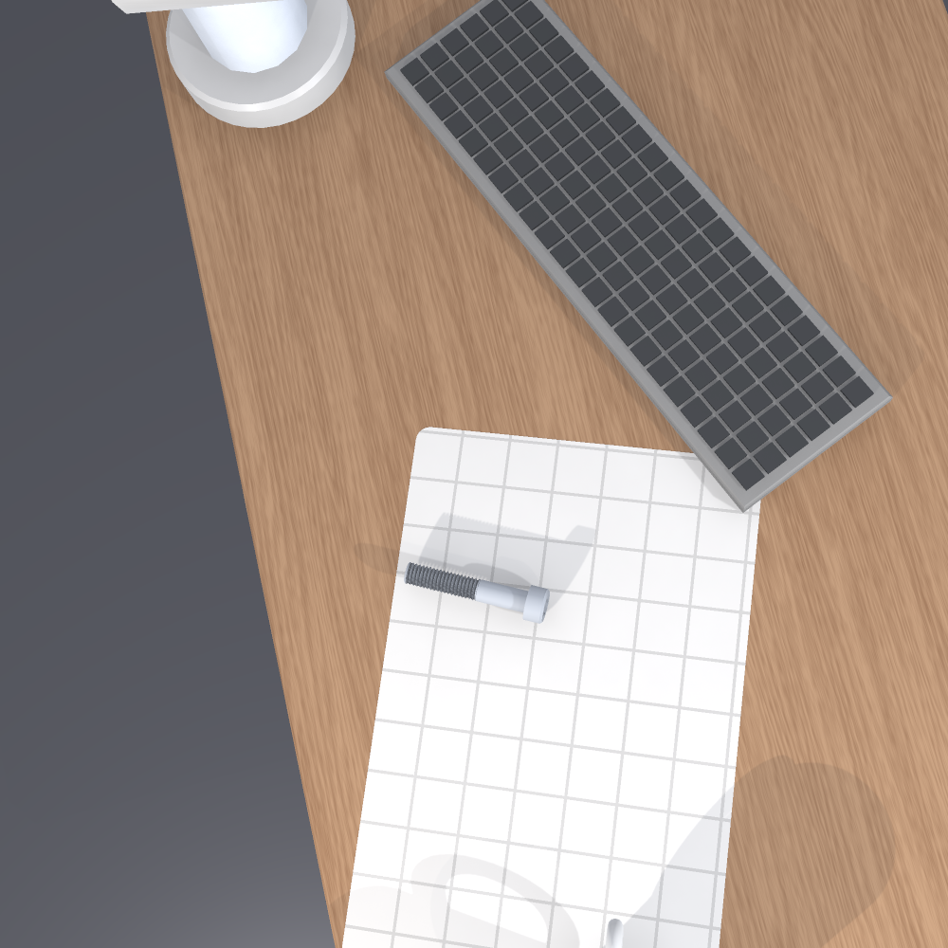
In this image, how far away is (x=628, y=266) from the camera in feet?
3.25

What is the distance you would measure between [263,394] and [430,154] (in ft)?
0.73

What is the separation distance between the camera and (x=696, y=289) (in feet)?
3.21

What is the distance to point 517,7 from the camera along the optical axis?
104.5cm

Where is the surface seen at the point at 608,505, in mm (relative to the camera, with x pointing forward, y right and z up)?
(970, 95, -22)

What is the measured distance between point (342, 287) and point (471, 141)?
14.6 cm

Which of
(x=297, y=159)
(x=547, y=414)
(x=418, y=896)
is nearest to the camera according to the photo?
(x=418, y=896)

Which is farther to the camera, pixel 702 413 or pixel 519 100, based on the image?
pixel 519 100

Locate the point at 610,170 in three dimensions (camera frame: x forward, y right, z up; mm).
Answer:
(1006, 100, 223)

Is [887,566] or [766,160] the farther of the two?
[766,160]

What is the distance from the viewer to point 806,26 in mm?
1028

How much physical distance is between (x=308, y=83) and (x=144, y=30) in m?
0.98

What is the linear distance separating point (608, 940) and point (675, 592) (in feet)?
0.78

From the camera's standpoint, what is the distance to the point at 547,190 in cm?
101.2

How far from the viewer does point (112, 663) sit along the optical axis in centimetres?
171.0

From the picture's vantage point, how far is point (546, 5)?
104.4 centimetres

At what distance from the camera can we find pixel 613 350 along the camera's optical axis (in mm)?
981
